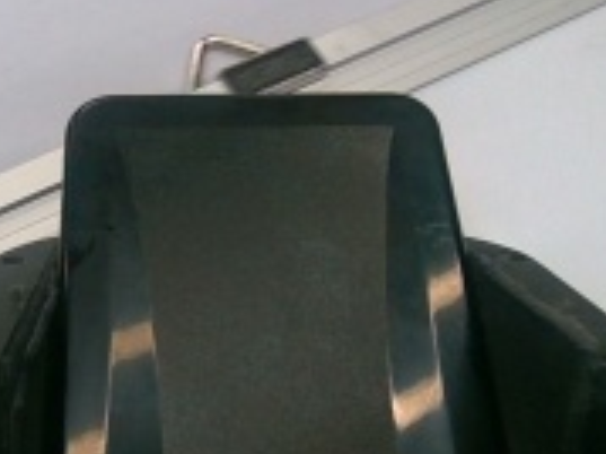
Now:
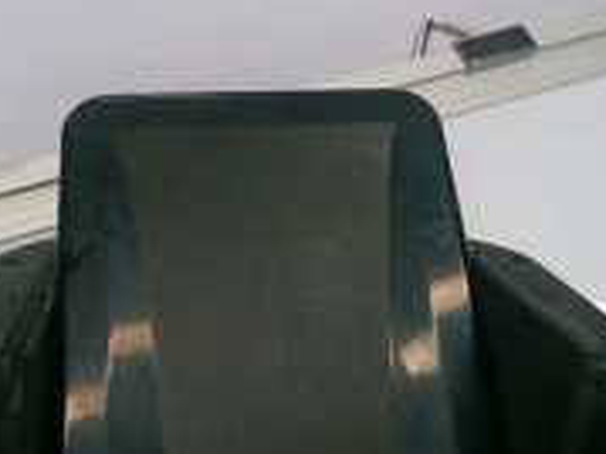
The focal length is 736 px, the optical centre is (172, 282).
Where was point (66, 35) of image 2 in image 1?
out of view
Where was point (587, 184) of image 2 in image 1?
out of view
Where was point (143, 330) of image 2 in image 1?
moved
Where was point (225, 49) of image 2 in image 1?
out of view
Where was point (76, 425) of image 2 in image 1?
moved
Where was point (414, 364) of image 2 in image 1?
moved
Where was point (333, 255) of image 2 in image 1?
moved
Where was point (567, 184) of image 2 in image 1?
out of view
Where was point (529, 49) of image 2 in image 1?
out of view
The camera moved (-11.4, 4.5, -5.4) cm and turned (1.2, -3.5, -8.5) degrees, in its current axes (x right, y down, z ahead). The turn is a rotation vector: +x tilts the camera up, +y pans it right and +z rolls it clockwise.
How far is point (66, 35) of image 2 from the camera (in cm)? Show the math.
In image 1: out of view, so can't triangulate
Depth by eye ~ 19.0 cm
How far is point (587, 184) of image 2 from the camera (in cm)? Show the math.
In image 1: out of view, so can't triangulate
Depth by eye ~ 15.9 cm
